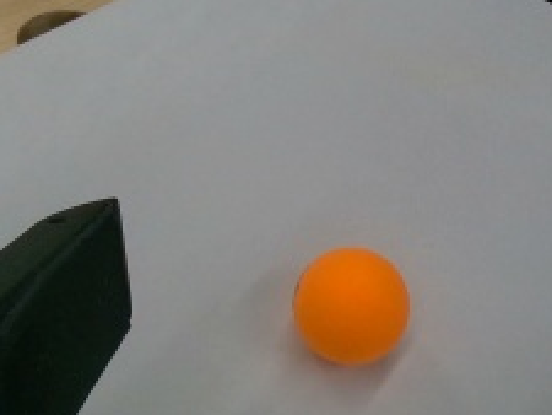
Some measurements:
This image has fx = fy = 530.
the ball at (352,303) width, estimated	4 centimetres
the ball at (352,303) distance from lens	17 centimetres
